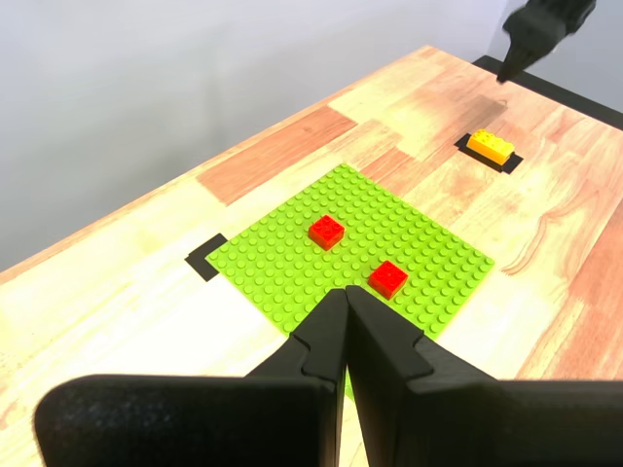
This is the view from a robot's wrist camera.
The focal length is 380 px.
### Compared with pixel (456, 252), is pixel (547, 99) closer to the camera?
no

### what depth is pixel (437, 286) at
Pixel (437, 286) lies at roughly 45 centimetres from the camera.

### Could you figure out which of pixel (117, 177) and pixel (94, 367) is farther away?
When pixel (117, 177) and pixel (94, 367) are compared by camera distance, the farther is pixel (117, 177).

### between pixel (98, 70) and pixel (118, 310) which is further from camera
Of pixel (98, 70) and pixel (118, 310), the more remote from the camera is pixel (98, 70).

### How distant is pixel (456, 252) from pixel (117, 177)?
Pixel (456, 252) lies at a distance from pixel (117, 177) of about 96 centimetres.

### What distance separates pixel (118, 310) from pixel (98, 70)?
The direct distance between pixel (118, 310) and pixel (98, 70) works out to 72 centimetres.

